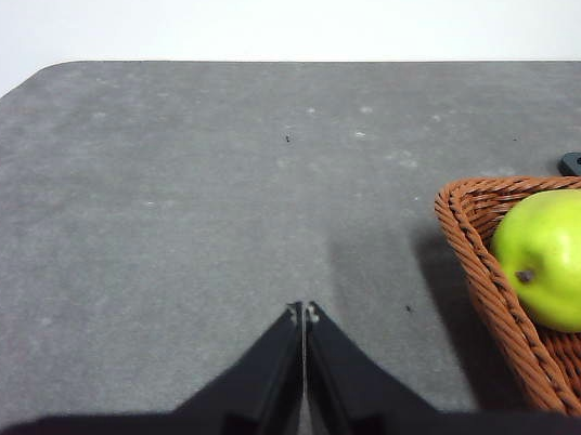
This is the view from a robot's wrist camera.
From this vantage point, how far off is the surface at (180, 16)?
It's roughly 69.5 cm from the lens.
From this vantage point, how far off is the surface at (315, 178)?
It's roughly 43.7 cm from the lens.
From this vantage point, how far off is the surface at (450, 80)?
It's roughly 66.4 cm from the lens.
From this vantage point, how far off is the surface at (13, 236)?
It's roughly 36.3 cm from the lens.
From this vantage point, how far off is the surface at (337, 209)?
It's roughly 39.3 cm from the lens.
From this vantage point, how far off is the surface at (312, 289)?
It's roughly 31.4 cm from the lens.
